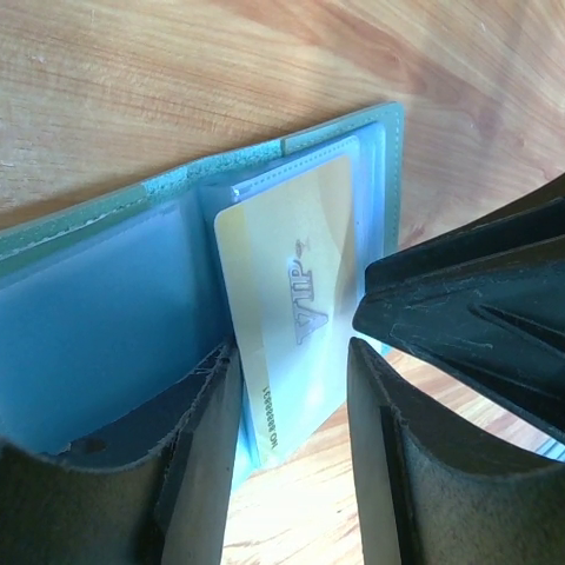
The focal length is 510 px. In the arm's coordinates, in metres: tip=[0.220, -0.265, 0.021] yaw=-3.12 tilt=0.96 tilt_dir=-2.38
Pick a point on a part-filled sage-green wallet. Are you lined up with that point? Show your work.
Part-filled sage-green wallet: at (19, 334)
Going straight down, the gripper lands at: (282, 343)
Offset right in the image: about -0.069 m
Offset up in the image: about 0.020 m
Image right, in the arm's axes = (cos(yaw), sin(yaw)) = (cos(-3.12), sin(-3.12)) = (-1.000, -0.022)
Image up, in the arm's axes = (-sin(yaw), cos(yaw)) = (0.022, -1.000)
Move = offset right * image right + offset up * image up = -0.069 * (-1.000, -0.022) + 0.020 * (0.022, -1.000) = (0.069, -0.018) m
Goal = tip + move = (0.220, -0.265) + (0.069, -0.018) = (0.289, -0.283) m
Distance to move = sqrt(0.069^2 + (-0.018)^2) = 0.071 m
Lined up (within 0.02 m)? 0.071 >= 0.02, so no
